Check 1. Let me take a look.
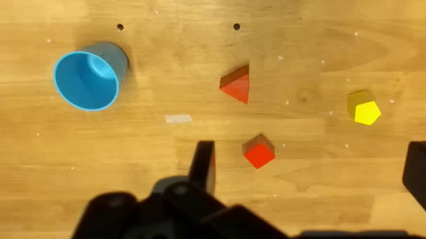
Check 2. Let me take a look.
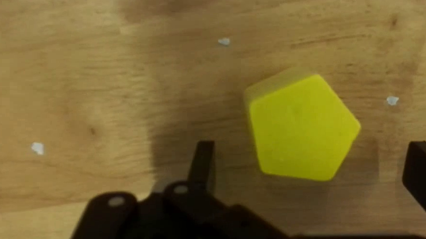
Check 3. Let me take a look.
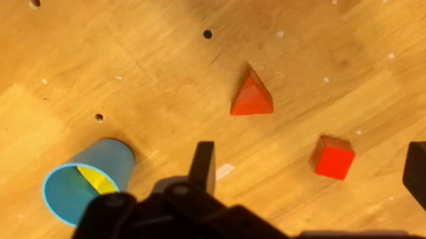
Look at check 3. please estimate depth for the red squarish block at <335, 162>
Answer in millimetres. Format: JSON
{"result_mm": 409}
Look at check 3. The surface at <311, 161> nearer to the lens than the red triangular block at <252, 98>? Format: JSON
{"result": false}
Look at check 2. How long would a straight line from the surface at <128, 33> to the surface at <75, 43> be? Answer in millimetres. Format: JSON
{"result_mm": 26}
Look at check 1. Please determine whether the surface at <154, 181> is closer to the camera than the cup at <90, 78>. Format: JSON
{"result": false}
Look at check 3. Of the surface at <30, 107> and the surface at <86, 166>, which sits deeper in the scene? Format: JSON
{"result": "surface at <30, 107>"}
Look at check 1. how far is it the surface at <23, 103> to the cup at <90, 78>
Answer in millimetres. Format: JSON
{"result_mm": 135}
